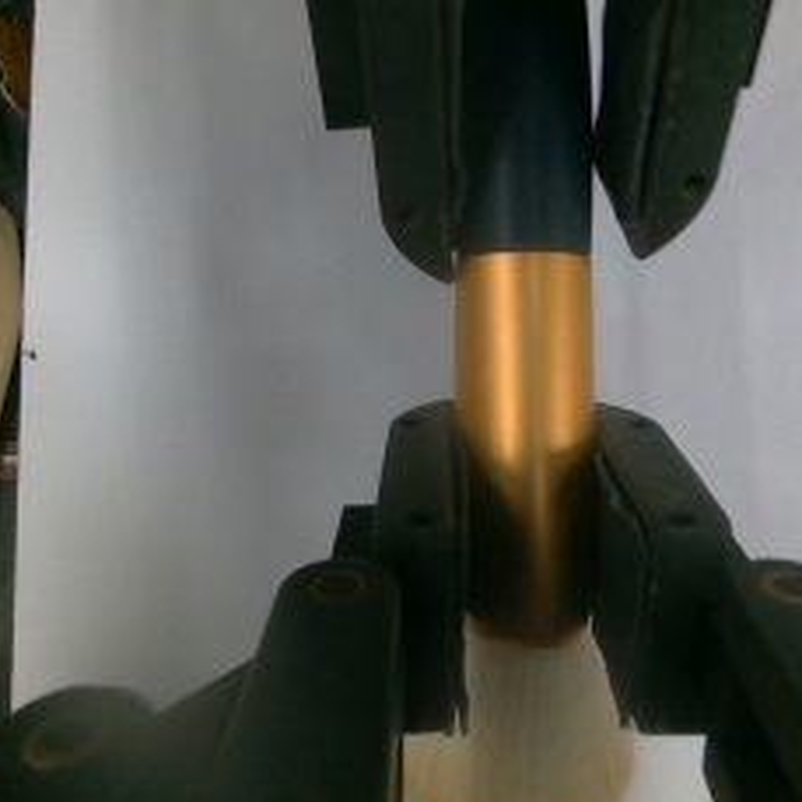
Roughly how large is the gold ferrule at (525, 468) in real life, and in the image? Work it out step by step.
Actual size ≈ 3.9 cm
Edge pixels: (525, 253), (525, 639)
Size in the image = 639 - 253 = 386 px
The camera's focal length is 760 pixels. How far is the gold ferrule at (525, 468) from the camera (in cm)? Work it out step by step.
Depth = focal length · actual size / size in the image = 760 · 3.9 / 386 = 7.7 cm
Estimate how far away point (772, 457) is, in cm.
14.1
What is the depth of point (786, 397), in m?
0.141
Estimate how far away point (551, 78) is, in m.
0.077
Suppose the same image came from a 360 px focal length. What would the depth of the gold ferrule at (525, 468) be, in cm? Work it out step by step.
Depth = focal length · actual size / size in the image = 360 · 3.9 / 386 = 3.6 cm
